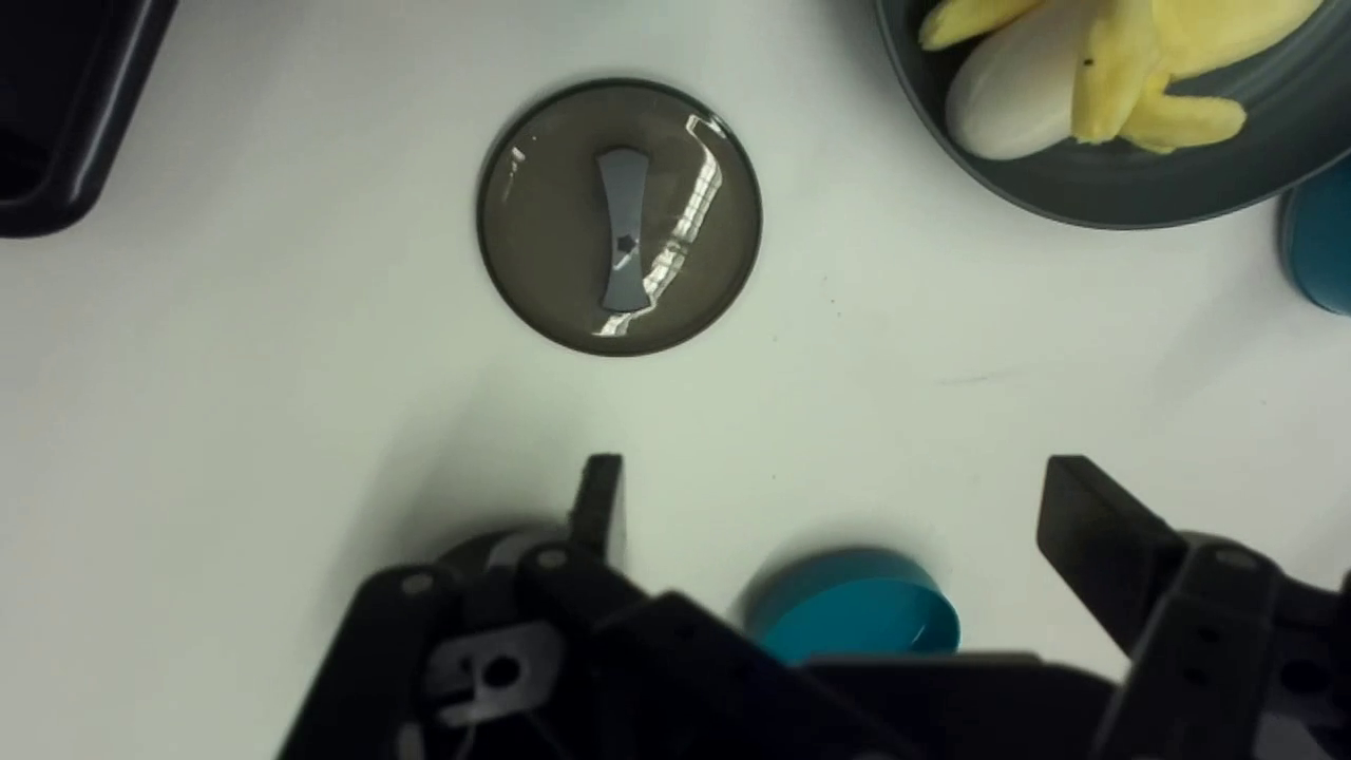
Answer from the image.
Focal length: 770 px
Q1. Check whether the lid seen at (560, 238) measures more than 8 in from side to side. Reply YES or NO.
A1. NO

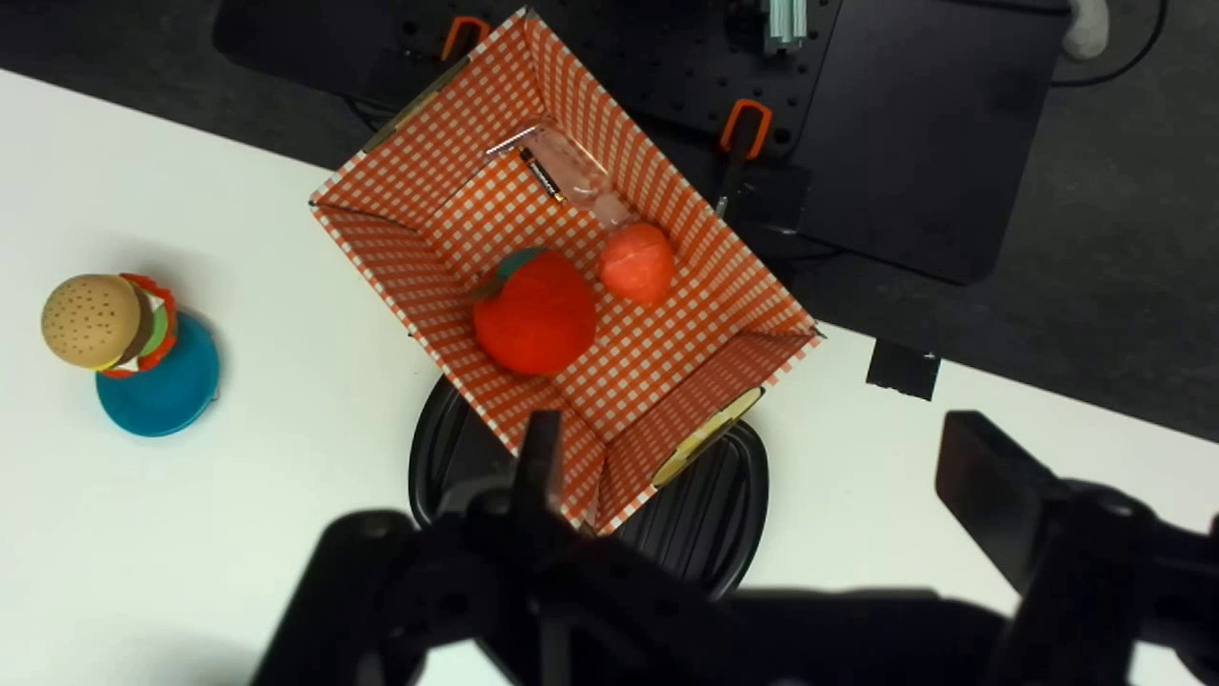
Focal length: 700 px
Q2. Check whether the smaller pinkish-red ball seen at (638, 262) measures more than 1 in from side to side. Reply YES or NO.
A2. YES

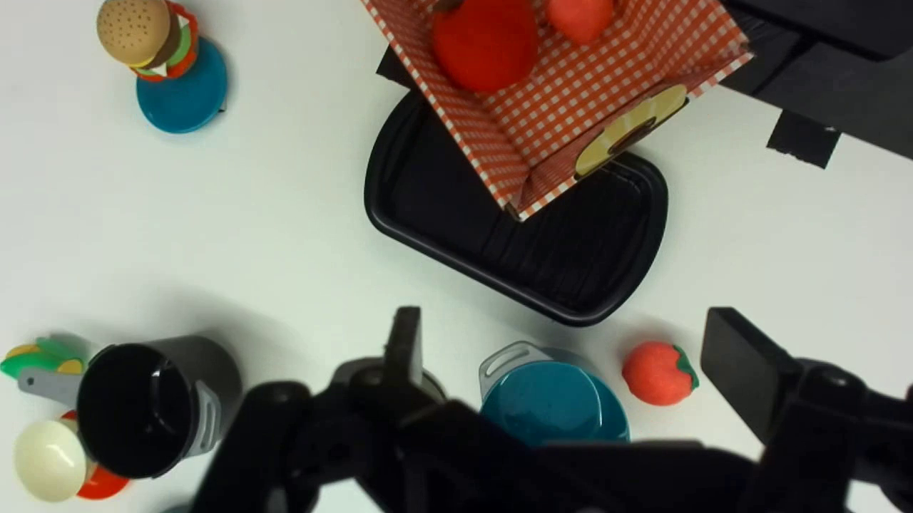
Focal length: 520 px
Q3. Check whether the tomato seen at (659, 373) measures more than 1 in from side to side. Reply YES or NO.
A3. YES

